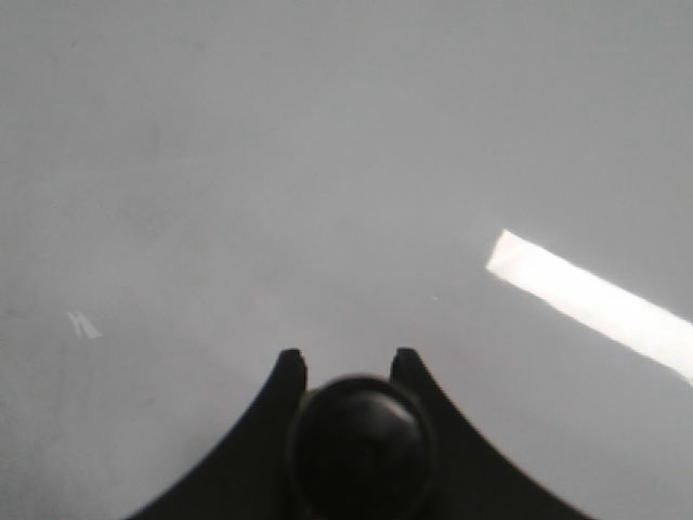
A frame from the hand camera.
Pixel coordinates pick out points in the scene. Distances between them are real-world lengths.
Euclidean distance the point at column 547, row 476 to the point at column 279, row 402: 6 inches
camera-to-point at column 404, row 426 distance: 3 inches
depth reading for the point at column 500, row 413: 8 inches
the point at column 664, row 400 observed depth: 8 inches
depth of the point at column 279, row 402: 4 inches
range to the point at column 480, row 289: 8 inches
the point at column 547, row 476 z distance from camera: 8 inches
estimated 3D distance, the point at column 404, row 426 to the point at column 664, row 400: 6 inches
